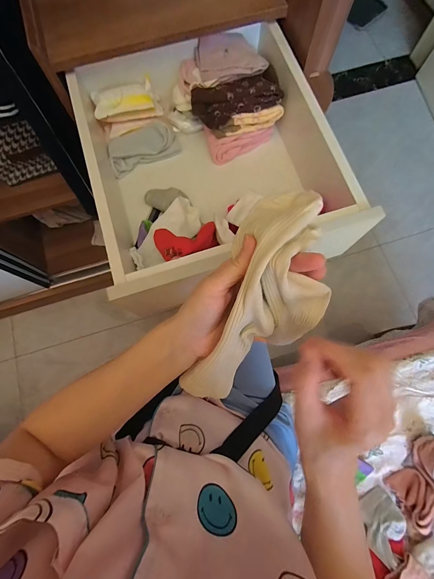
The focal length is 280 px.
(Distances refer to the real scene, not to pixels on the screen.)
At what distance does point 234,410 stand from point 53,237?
1.05m

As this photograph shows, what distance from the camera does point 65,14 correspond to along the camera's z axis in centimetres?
53.6

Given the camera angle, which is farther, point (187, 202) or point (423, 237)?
point (423, 237)

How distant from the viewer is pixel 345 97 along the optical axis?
1600 millimetres

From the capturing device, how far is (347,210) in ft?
1.36

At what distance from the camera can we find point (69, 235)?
1152 millimetres

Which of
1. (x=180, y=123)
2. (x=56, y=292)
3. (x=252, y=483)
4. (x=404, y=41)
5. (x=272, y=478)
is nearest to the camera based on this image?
(x=252, y=483)

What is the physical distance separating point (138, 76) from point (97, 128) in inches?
5.54

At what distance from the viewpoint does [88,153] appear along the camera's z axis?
1.485 feet

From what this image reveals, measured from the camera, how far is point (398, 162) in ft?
4.52

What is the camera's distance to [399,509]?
50.1 centimetres

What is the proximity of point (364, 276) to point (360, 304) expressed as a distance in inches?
4.90

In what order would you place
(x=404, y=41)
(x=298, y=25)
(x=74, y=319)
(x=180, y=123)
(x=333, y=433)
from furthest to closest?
(x=404, y=41)
(x=74, y=319)
(x=180, y=123)
(x=298, y=25)
(x=333, y=433)

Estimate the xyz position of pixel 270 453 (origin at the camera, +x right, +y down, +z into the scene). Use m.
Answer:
(0.082, 0.248, 0.418)

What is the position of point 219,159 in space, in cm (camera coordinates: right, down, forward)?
(0.6, -27.5, 58.2)

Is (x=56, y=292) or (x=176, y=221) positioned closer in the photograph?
(x=176, y=221)

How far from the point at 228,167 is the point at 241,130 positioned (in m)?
0.07

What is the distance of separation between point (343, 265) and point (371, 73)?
1323 millimetres

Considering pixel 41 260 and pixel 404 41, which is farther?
pixel 404 41

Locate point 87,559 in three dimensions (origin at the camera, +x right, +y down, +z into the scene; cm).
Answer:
(-9.6, 20.0, 20.4)

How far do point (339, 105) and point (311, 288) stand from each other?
5.719 ft

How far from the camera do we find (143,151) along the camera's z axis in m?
0.57

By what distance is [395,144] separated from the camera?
1.38 m
